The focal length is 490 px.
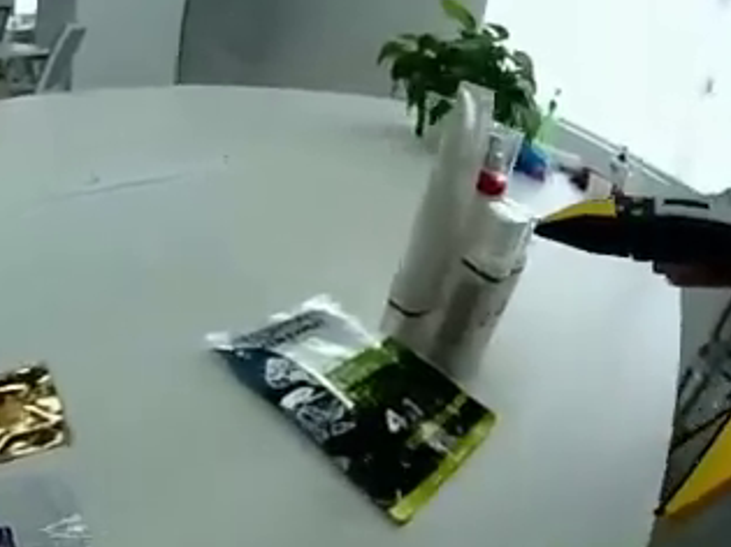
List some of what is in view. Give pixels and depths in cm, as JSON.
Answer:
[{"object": "white table", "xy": [149, 212], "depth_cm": 43.7}, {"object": "green-and-black sachet", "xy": [356, 404], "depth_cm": 28.3}, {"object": "tall white tube", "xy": [437, 223], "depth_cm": 30.5}, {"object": "gold sachet", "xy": [5, 413], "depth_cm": 19.4}, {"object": "potted plant", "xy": [474, 63], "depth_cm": 98.6}, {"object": "red-capped bottle", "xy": [486, 242], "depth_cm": 30.3}]

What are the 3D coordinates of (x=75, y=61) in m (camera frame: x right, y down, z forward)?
(-1.553, -1.318, 2.307)

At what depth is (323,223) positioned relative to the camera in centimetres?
51.4

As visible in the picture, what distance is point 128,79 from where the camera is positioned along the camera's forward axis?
2.64m

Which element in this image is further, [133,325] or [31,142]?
[31,142]

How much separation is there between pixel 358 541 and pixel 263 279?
9.01 inches

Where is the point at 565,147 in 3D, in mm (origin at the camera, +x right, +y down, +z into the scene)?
(1045, -656, 2316)

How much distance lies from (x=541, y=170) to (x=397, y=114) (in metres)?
0.46

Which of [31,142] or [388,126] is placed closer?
[31,142]

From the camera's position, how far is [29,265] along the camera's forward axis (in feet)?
1.02

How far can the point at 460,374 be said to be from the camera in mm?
342

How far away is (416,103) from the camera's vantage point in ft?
3.50

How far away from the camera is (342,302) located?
0.39m

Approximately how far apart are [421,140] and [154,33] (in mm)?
2353

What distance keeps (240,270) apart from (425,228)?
0.524 feet

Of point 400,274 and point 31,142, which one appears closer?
point 400,274

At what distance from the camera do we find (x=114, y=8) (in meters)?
2.33

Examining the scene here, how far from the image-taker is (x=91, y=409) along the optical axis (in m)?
0.22
